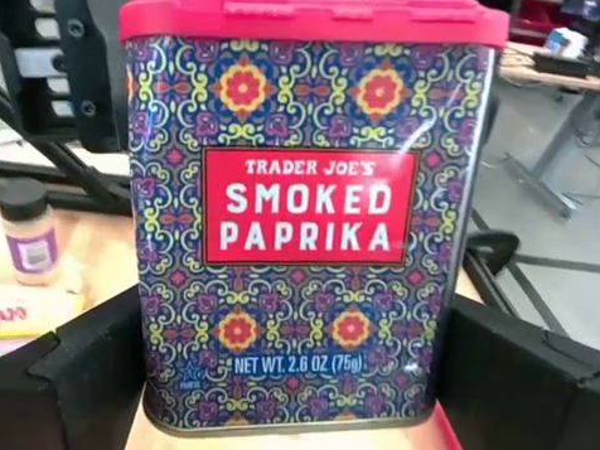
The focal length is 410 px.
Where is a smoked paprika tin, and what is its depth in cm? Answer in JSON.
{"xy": [309, 98], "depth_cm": 6.9}
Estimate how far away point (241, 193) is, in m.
0.07
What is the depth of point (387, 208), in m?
0.08
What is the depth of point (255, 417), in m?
0.09
